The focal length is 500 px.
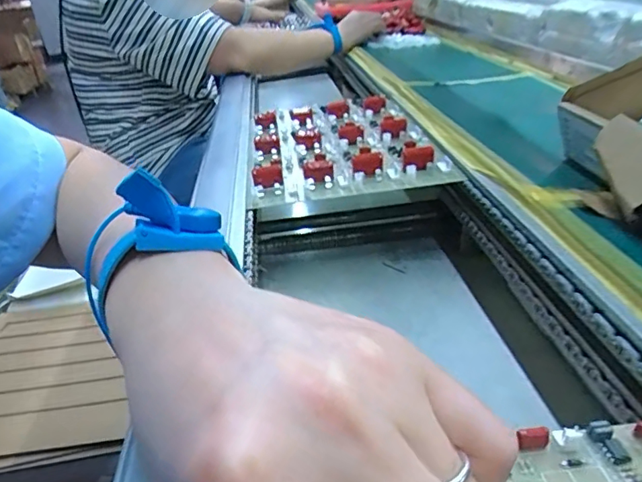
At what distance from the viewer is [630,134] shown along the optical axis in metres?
0.33

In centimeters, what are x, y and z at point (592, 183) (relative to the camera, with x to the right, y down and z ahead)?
(19.9, -4.1, 39.2)

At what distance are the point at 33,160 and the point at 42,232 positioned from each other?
3.9cm

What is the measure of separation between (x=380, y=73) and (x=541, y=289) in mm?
552

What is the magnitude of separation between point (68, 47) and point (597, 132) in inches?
40.92

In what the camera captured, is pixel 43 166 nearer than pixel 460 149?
Yes

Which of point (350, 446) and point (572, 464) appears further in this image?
point (572, 464)

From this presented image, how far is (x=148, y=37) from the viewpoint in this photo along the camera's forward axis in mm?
950

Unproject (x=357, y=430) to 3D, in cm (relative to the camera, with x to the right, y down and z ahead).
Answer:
(0.7, 3.7, 9.5)

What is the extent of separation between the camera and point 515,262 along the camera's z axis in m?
0.36

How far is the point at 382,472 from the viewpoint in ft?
0.31

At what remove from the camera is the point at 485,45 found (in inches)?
35.67

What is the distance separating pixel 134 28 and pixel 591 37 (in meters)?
0.76

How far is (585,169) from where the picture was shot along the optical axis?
1.348ft

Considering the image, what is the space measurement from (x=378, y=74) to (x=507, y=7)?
337 millimetres

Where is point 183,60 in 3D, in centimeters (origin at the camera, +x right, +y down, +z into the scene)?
(-26.4, -34.2, 96.2)

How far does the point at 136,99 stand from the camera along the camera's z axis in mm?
1046

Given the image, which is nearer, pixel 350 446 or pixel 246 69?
pixel 350 446

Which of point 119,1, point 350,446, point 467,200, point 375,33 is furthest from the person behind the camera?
point 375,33

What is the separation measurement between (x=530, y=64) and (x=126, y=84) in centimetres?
75.4

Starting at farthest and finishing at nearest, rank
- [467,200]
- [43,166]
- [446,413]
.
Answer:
[467,200], [43,166], [446,413]

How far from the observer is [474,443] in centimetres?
11.7

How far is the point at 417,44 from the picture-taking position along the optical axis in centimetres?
108.8
